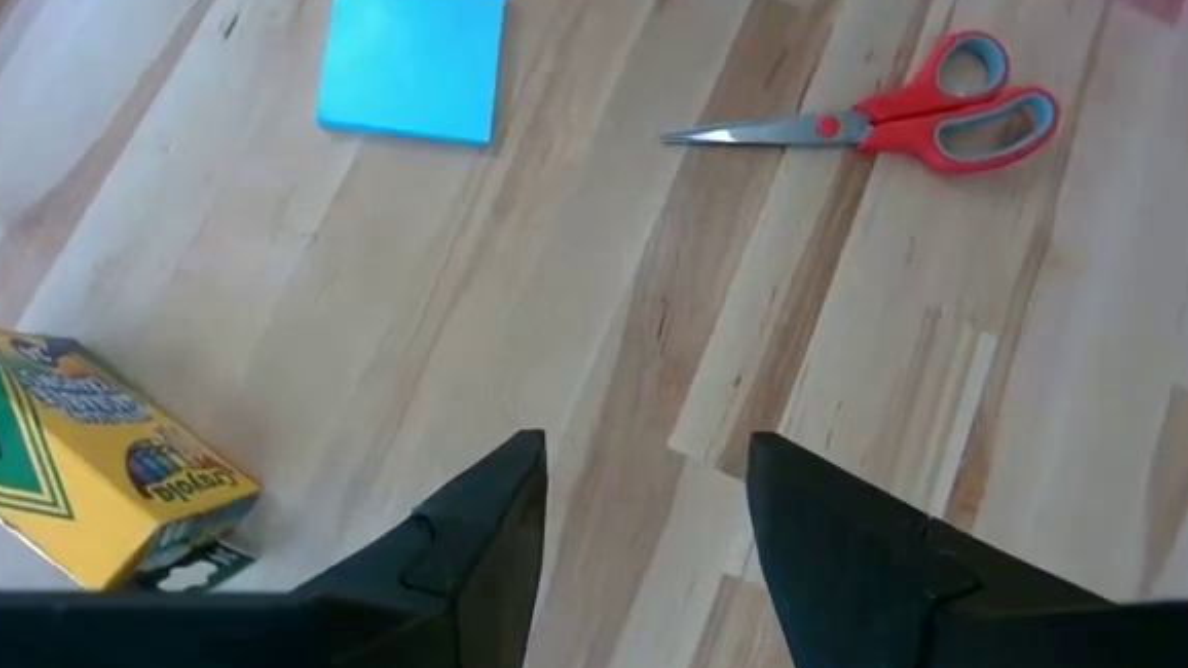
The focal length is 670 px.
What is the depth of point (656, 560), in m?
0.29
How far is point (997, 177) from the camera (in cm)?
34.2
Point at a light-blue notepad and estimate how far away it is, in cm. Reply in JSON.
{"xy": [410, 77], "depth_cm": 30.3}
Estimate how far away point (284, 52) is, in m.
0.30
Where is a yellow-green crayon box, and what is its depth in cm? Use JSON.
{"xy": [66, 455], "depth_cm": 20.0}
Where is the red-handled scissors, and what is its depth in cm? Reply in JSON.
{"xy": [915, 120], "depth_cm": 32.9}
